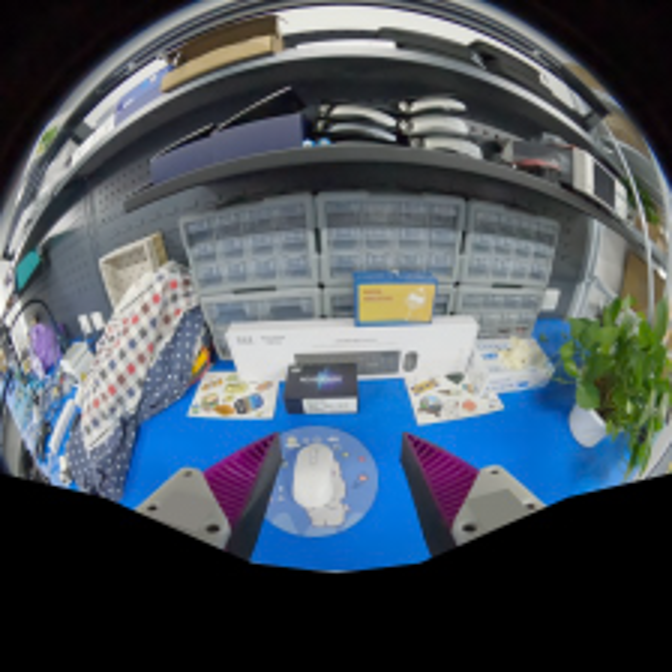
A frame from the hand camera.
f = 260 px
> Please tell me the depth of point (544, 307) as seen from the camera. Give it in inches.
28.0 inches
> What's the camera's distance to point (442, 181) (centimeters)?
51.9 centimeters
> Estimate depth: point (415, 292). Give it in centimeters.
45.5 centimeters
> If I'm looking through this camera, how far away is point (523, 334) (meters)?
0.587 meters
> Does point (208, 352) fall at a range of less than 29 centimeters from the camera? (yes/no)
no
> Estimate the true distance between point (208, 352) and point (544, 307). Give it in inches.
42.7 inches
